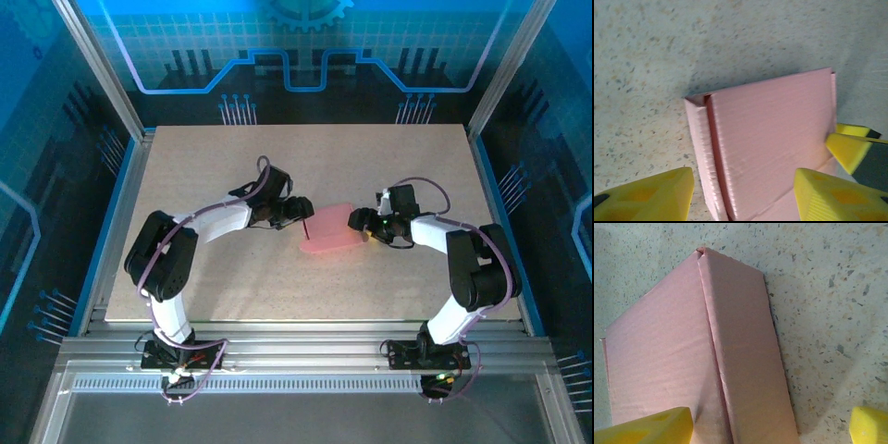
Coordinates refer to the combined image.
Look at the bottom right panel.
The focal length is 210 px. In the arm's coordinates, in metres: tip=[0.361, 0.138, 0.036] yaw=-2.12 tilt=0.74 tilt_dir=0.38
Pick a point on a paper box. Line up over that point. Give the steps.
Paper box: pixel (675, 363)
Where the gripper would land: (770, 417)
Gap right in the picture ~ -0.045 m
Gap up in the picture ~ 0.023 m
Picture right, in the arm's axes = (cos(yaw), sin(yaw)) = (cos(-2.12), sin(-2.12)) = (-0.522, -0.853)
Picture up, in the arm's axes = (-sin(yaw), cos(yaw)) = (0.853, -0.522)
Move = gap right * picture right + gap up * picture up = -0.045 * (-0.522, -0.853) + 0.023 * (0.853, -0.522) = (0.043, 0.026) m
Target = tip + move = (0.361, 0.138) + (0.043, 0.026) = (0.404, 0.164) m
Length of the move = sqrt(0.043**2 + 0.026**2) = 0.050 m
Lined up before moving (within 0.02 m)? 0.050 >= 0.02, so no
